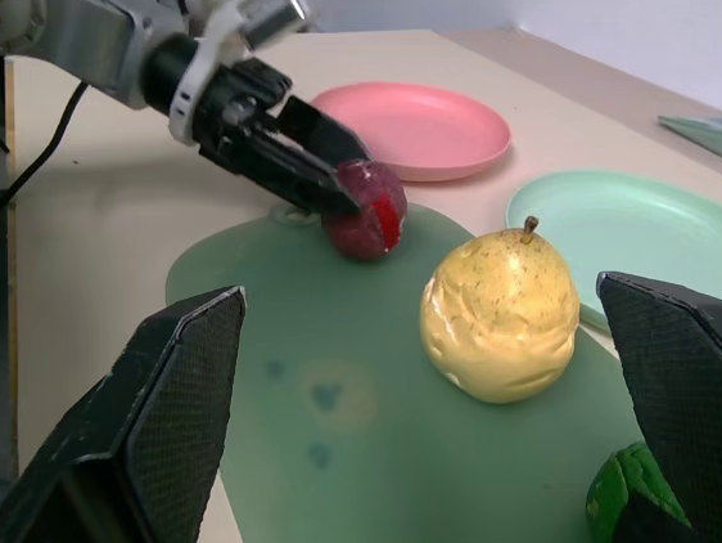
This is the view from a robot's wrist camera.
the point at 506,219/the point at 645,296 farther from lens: point at 506,219
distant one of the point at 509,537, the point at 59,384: point at 59,384
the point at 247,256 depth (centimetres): 32.4
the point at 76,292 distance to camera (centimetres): 29.3
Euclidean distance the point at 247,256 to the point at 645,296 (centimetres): 26.9
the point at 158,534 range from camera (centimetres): 6.3
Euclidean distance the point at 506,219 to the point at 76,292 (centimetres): 27.8
